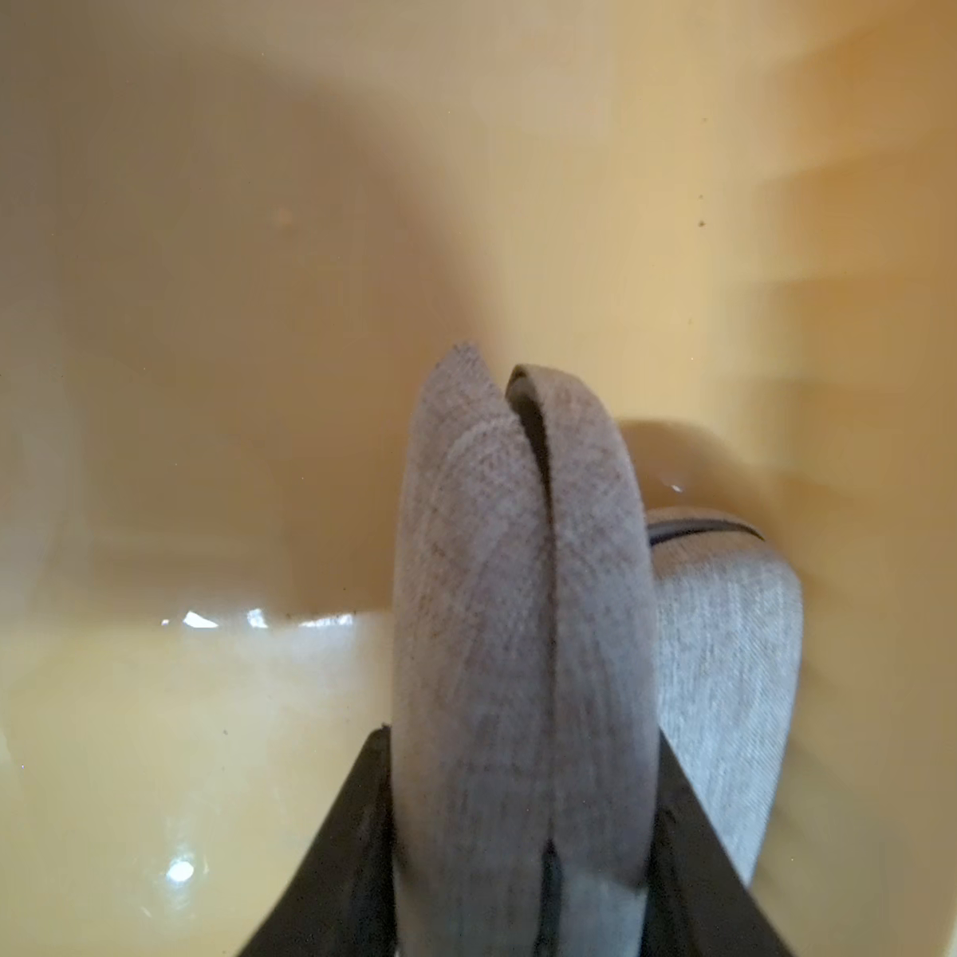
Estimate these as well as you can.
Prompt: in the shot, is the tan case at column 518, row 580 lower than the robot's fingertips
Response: No.

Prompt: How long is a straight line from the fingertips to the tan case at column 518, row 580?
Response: It measures 5.2 cm.

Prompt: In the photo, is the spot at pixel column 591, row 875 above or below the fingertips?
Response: The spot at pixel column 591, row 875 appears below the fingertips in the photo.

